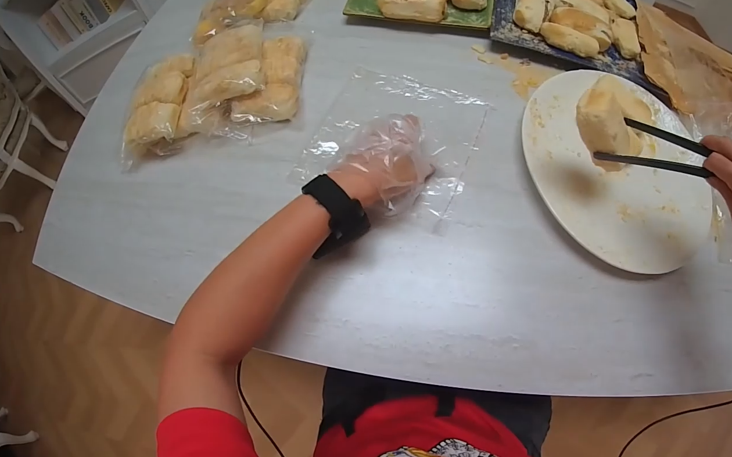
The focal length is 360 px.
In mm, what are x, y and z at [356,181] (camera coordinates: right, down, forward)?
(-9, -42, 316)

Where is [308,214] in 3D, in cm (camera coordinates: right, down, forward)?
(-4.8, -1.2, 29.2)

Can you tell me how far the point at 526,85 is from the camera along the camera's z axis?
1.437 feet

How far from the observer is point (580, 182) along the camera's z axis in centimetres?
37.0

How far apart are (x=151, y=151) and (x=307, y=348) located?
37.3 centimetres

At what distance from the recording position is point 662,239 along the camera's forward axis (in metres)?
0.332

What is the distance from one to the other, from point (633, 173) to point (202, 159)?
1.913 ft

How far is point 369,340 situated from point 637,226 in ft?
1.142

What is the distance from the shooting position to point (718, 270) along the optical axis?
1.025 feet

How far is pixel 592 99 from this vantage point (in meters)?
0.258

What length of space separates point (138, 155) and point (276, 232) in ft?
1.151

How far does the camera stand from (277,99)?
43.0cm

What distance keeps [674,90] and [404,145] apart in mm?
522

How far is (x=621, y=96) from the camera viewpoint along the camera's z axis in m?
0.364

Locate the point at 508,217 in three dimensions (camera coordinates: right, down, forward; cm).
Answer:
(15.9, -1.4, 37.9)

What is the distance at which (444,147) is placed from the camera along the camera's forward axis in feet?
1.362

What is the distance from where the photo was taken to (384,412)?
1.440 feet

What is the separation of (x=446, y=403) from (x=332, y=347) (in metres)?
0.192
